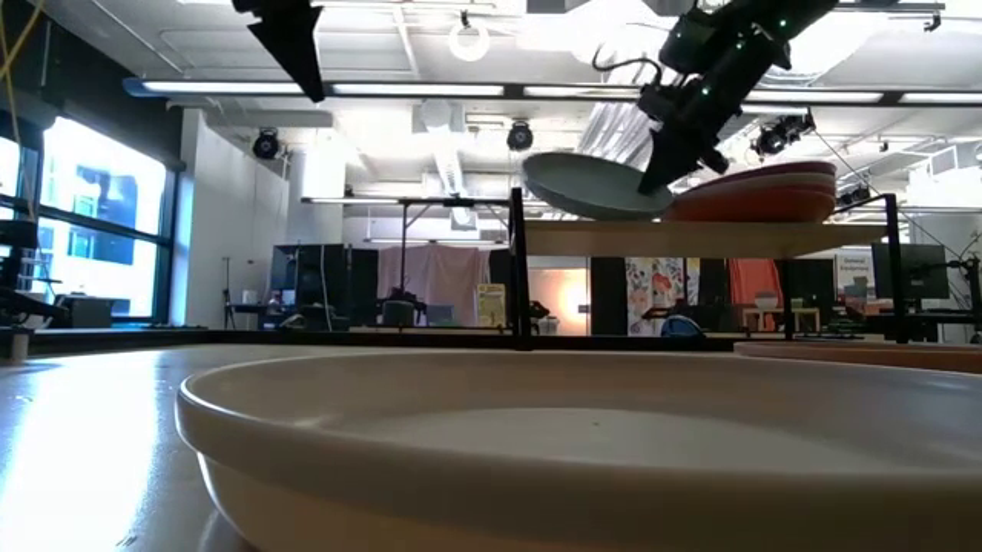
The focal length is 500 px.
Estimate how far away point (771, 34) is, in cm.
58.2
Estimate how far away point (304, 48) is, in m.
0.41
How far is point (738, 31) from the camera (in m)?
0.60
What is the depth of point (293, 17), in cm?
40.2
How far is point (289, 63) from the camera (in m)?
0.42
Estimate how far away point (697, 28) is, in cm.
61.9
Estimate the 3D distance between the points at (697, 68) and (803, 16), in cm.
11.9
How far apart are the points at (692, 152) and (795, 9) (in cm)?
17.7
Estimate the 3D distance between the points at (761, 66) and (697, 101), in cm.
7.6
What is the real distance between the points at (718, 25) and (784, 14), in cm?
7.5
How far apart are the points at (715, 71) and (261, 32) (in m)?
0.49
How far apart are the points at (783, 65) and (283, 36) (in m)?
0.53
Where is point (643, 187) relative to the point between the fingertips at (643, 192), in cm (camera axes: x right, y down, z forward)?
-0.1, -0.5, -0.4
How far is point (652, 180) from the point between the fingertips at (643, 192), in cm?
2.2
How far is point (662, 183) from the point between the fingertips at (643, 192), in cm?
2.7
